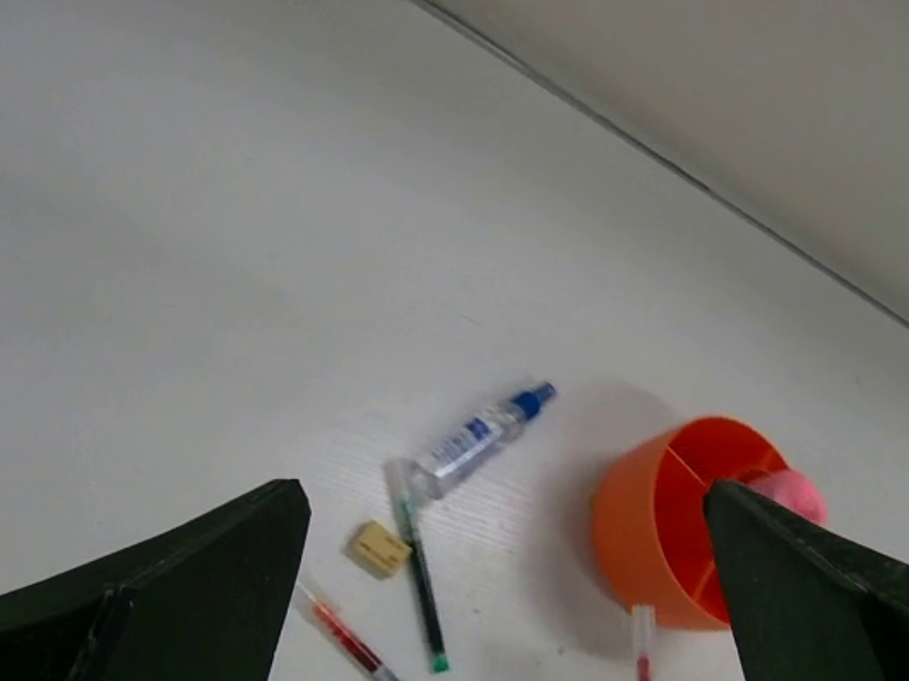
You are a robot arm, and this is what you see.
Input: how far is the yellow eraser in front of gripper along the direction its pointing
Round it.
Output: 12cm.
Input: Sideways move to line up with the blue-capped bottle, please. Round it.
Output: 2cm left.
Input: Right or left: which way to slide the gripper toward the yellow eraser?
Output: Left.
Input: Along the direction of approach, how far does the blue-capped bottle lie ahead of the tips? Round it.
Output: 23cm.
